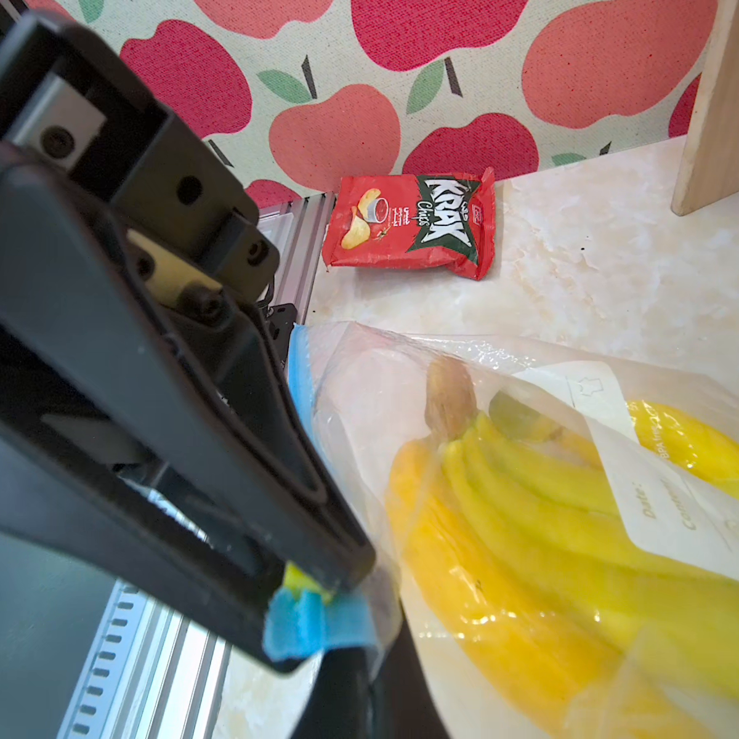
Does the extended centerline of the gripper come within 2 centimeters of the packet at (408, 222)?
nope
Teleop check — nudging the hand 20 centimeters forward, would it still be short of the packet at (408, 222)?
yep
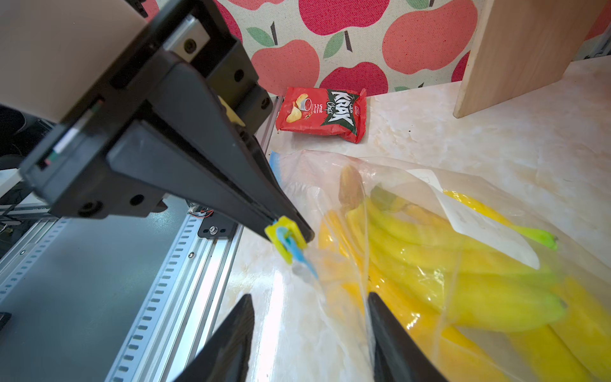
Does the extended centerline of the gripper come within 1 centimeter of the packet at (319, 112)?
nope
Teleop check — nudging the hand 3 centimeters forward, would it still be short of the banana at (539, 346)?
yep
